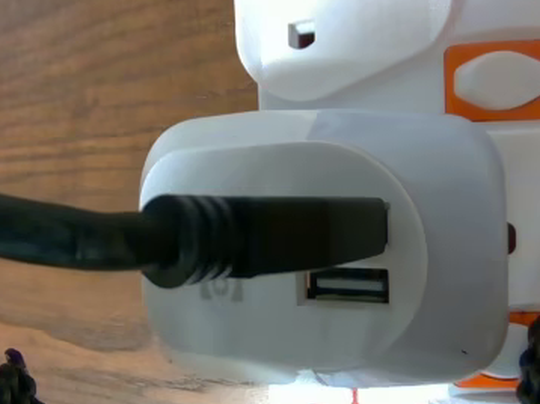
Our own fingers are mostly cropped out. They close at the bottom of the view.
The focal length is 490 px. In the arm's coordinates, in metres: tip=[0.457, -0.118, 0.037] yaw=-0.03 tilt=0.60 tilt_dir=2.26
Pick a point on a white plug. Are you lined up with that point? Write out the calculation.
White plug: at (257, 329)
Where the gripper would land if lowered straight down: (263, 392)
Offset right in the picture ≈ 0.005 m
Offset up in the picture ≈ 0.015 m
Picture right, in the arm's axes = (cos(yaw), sin(yaw)) = (cos(-0.03), sin(-0.03)) = (1.000, -0.030)
Picture up, in the arm's axes = (-sin(yaw), cos(yaw)) = (0.030, 1.000)
Move = offset right × picture right + offset up × picture up = 0.005 × (1.000, -0.030) + 0.015 × (0.030, 1.000) = (0.005, 0.015) m
New position = tip + move = (0.457, -0.118) + (0.005, 0.015) = (0.462, -0.103) m
Length of the move = √(0.005² + 0.015²) = 0.016 m
Lined up (within 0.02 m)? 0.016 < 0.02, so yes
